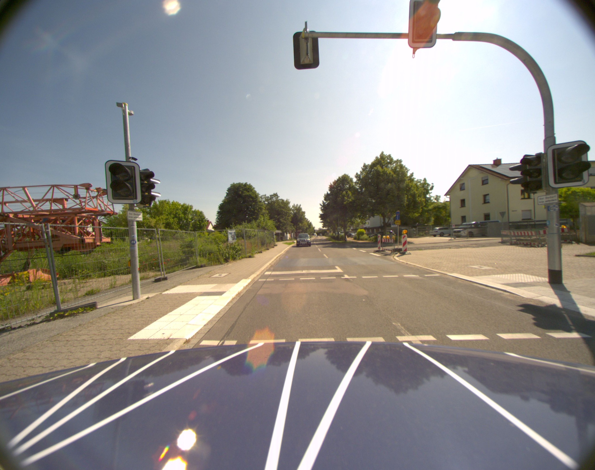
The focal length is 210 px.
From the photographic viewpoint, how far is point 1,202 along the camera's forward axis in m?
7.75

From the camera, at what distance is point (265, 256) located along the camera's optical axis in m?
16.0

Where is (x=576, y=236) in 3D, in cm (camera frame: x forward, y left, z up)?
(1311, -1744, 4)

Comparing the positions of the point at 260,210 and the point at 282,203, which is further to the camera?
the point at 282,203

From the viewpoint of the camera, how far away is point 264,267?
1060 cm

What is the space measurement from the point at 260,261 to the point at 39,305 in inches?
340

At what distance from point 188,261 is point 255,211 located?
37.6 metres

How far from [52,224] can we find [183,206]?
5746 centimetres

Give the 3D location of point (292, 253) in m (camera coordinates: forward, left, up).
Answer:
(18.30, 0.54, -1.41)

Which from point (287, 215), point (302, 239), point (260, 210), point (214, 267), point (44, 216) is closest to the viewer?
point (44, 216)

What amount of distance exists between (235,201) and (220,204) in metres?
14.1

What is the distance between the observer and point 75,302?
20.9 ft

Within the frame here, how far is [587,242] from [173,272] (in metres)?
23.7

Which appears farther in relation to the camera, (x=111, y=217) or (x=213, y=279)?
(x=111, y=217)

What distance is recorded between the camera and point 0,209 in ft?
27.4

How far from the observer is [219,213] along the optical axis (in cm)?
5975

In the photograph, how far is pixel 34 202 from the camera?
850 cm

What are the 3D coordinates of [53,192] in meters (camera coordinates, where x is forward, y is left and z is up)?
(7.59, 8.89, 1.64)

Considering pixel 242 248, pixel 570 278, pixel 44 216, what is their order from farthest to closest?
pixel 242 248, pixel 44 216, pixel 570 278

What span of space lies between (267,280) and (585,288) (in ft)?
28.0

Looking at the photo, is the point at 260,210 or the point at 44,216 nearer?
the point at 44,216

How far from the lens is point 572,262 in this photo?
8.08 meters

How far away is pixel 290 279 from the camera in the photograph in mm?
7696
